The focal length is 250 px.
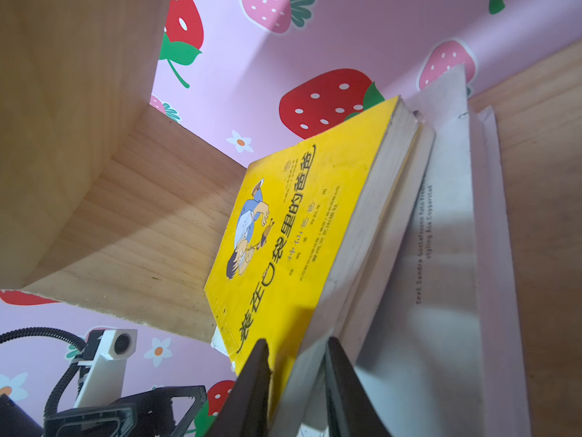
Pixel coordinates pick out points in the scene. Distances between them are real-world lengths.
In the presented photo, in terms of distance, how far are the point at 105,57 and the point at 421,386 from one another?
7.98 inches

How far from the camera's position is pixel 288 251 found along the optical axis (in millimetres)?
130

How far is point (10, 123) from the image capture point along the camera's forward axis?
0.094m

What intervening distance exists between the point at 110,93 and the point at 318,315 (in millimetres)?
180

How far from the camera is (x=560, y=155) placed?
0.379 feet

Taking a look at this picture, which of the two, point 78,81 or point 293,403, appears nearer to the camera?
point 293,403

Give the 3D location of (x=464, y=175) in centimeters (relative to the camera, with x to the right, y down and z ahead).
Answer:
(7.6, -1.8, 10.6)

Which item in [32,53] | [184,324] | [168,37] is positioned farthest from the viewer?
[168,37]

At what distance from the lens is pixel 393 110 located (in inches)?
4.20

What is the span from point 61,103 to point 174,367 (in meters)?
0.696

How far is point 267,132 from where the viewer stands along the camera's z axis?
1.655 feet

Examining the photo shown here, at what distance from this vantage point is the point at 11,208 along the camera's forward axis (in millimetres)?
126

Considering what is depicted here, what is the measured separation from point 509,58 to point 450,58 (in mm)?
63

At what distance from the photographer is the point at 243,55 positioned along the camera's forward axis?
14.91 inches

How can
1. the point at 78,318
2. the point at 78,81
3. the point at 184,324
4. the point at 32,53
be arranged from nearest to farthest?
the point at 32,53, the point at 78,81, the point at 184,324, the point at 78,318

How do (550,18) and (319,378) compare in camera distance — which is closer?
(319,378)

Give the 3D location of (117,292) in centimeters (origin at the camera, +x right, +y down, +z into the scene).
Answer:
(-14.8, 5.9, 21.6)

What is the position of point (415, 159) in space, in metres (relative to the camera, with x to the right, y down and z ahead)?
(0.061, -0.027, 0.118)

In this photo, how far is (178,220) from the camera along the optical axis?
0.256m

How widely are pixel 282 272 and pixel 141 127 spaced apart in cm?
22.8

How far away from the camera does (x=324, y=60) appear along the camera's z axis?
349mm

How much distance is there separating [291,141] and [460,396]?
0.477 m

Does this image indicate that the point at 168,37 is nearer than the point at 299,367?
No
